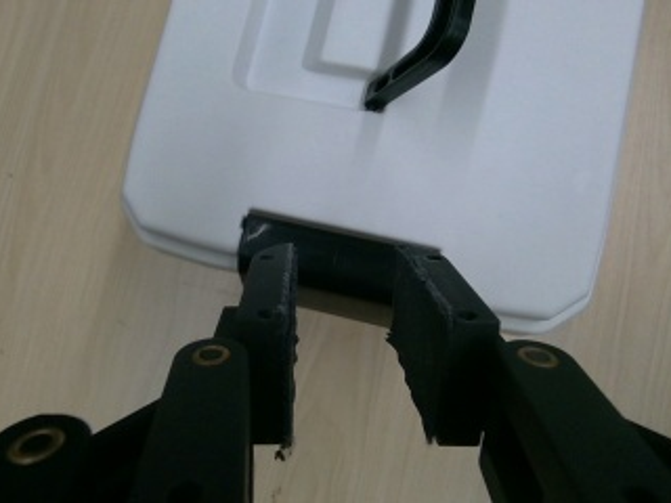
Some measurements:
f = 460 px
> Tell me the distance between the white lid at (x=514, y=158) and the black latch at (x=338, y=265). Measure in millimetres.
71 millimeters
> Identify whichever of the point at (x=204, y=403) and the white lid at (x=514, y=158) lies farther from the camera.
the white lid at (x=514, y=158)
> Along the viewing direction, how far away is the black latch at (x=338, y=265), in millimetres?
159 millimeters
> Not the pixel distance, the real one: how far is the point at (x=51, y=332) from the point at (x=204, y=403), in millimetres?
307 millimeters
> The point at (x=5, y=311) to the point at (x=363, y=483), how far, in millimetres?
274 millimeters
